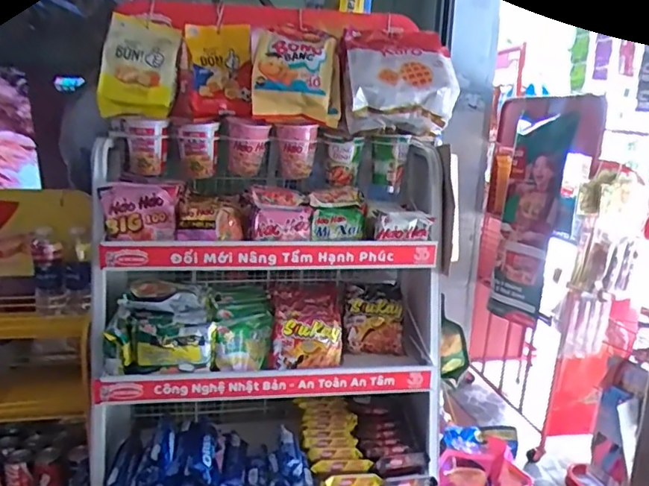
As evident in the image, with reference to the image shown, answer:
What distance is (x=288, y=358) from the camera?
1.168m

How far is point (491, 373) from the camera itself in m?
2.662

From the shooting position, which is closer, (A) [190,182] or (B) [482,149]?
(A) [190,182]

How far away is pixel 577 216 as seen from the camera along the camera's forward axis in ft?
6.433

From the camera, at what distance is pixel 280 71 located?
1.192 m

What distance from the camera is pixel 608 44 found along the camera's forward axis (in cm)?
243.6

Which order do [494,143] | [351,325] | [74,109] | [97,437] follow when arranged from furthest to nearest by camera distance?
[494,143] → [74,109] → [351,325] → [97,437]

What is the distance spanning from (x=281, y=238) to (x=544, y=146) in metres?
1.461

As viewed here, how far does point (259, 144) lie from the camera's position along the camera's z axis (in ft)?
4.051

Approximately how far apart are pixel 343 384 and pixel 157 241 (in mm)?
483

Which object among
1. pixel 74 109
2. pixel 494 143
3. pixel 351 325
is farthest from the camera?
pixel 494 143

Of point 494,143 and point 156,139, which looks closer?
point 156,139

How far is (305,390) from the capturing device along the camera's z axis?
1.157 m

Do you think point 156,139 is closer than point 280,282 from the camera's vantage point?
Yes

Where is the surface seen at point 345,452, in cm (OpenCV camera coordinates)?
(4.6, 47.1, 125.4)

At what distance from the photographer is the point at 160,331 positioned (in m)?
1.097

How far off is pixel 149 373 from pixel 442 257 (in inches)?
26.00

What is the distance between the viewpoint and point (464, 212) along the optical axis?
103.33 inches

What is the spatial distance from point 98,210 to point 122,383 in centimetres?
34.6

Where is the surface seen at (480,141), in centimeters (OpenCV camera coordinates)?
(72.5, -47.5, 259.6)

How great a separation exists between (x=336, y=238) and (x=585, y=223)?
3.879 feet

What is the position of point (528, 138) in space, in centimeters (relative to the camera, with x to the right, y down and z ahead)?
(83.6, -42.9, 228.1)

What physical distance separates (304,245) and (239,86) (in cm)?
42.0
